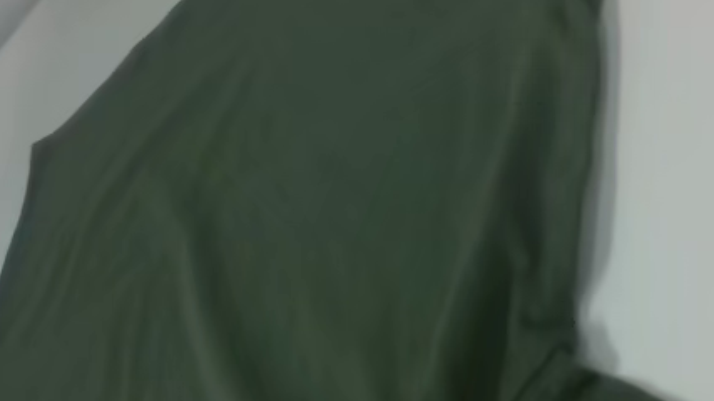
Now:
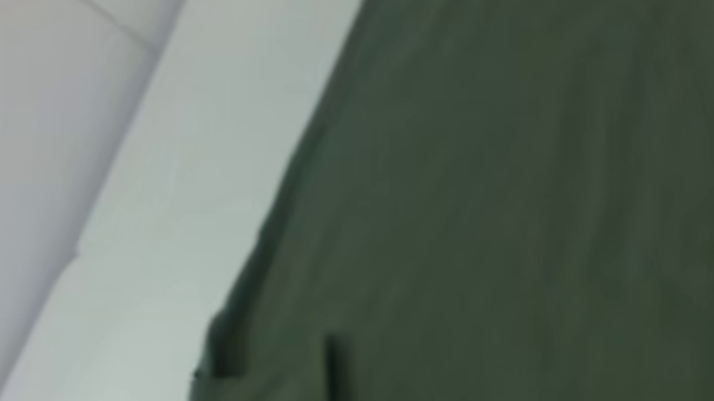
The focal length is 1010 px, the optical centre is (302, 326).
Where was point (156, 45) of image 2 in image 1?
out of view
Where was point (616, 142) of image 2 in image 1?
[133, 366]
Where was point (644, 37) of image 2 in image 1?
[149, 289]
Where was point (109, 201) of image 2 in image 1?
out of view
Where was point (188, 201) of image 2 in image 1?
out of view
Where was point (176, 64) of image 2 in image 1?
out of view
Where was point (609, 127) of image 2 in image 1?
[130, 356]
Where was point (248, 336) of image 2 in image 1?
out of view
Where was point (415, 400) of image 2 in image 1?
out of view
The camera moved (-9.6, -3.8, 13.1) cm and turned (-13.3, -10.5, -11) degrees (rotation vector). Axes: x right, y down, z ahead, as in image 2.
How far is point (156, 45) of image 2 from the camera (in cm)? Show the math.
In image 1: out of view, so can't triangulate
Estimated depth: about 97.2 cm
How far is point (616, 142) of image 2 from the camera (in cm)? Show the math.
In image 1: (133, 366)
Lens distortion: small
Corrected for the turn = (133, 366) rotated by (13.3, 10.5, 11) degrees = (336, 115)
Parallax in x = 336 - 616 = -280 px
Pixels from centre = 336 - 302 = 34 px
Depth = (focal length * move right - pixels from centre * move ahead) / parallax = (1010 * (-9.6) - 34 * 13.1) / (-280) = (-9696 - 445.4) / (-280) = -10141.4 / (-280) = 36.2 cm
